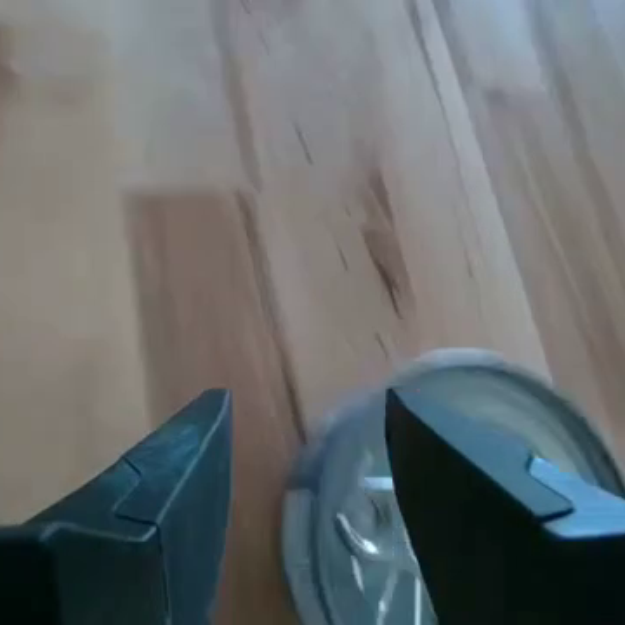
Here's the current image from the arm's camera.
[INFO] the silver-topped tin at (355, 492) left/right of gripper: right
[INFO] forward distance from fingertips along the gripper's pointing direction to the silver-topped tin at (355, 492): 1.3 in
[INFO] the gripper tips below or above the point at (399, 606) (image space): above
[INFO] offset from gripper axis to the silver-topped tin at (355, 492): right: 0.6 in / down: 1.8 in
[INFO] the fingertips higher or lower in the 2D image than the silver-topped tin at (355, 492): higher
